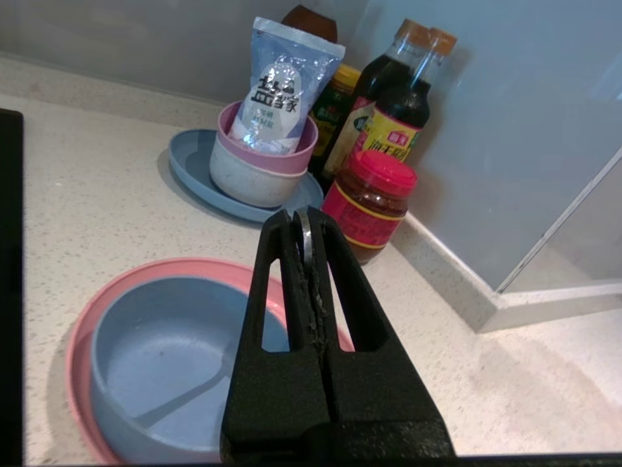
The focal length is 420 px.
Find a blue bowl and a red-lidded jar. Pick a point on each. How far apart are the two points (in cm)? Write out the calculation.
Blue bowl: pixel (161, 363), depth ≈ 27.8 cm
Red-lidded jar: pixel (371, 201), depth ≈ 44.1 cm
Difference in the image plane ≈ 21.6 cm
Depth difference = 44.1 - 27.8 = 16.3 cm
Total distance = sqrt(difference in the image plane^2 + depth difference^2) = sqrt(21.6^2 + 16.3^2) = 27.1 cm
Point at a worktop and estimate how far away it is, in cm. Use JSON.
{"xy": [115, 195], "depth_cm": 43.1}
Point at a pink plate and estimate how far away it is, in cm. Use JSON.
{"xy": [80, 338], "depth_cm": 25.9}
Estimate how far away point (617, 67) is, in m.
0.370
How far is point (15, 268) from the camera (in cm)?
30.2
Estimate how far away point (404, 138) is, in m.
0.497
